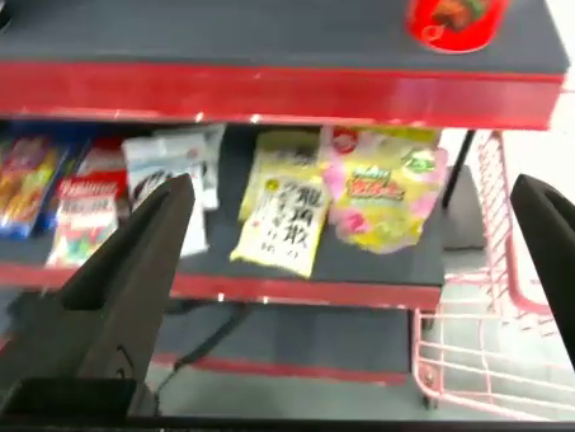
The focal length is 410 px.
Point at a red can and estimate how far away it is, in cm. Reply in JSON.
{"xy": [460, 1], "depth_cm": 25.6}
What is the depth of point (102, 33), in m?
0.312
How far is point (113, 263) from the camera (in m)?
0.089
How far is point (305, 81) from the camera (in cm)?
29.2
